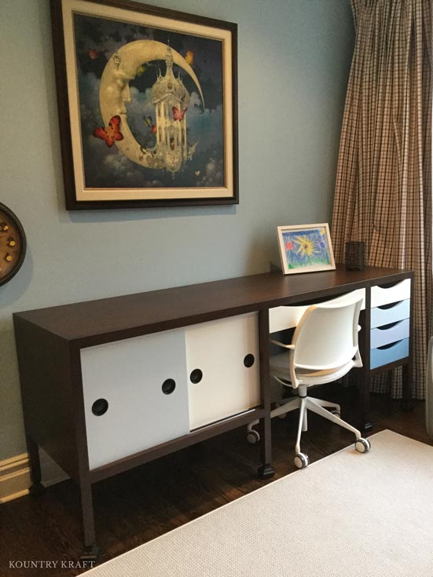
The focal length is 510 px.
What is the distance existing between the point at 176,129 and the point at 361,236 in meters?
1.36

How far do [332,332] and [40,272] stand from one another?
1.27 metres

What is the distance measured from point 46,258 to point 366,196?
1.91 m

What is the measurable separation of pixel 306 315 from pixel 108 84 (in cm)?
129

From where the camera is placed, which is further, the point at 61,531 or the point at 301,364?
the point at 301,364

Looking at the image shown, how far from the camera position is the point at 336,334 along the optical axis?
2.26 meters

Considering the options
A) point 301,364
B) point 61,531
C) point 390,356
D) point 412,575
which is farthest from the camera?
point 390,356

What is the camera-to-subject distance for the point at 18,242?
1982mm

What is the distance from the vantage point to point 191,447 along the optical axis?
250 cm

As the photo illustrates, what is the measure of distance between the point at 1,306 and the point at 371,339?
5.76ft

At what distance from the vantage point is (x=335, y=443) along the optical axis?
98.0 inches

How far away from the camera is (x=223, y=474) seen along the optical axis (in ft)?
7.39

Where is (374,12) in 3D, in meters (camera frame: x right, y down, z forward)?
(0.90, -1.57, 2.89)

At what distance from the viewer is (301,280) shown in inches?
100

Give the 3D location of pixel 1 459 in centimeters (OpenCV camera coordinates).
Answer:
(-88, 70, 208)

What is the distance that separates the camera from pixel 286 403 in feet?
8.50

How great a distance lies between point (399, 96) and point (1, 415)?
8.55ft

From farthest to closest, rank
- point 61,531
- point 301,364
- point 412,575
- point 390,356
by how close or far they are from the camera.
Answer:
point 390,356 > point 301,364 > point 61,531 > point 412,575

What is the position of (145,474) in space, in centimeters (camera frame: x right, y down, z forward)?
(-32, 84, 228)

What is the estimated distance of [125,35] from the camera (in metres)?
2.18

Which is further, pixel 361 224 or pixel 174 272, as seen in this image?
pixel 361 224

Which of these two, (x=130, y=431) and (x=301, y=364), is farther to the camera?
(x=301, y=364)

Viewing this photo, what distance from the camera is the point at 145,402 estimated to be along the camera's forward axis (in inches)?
72.4
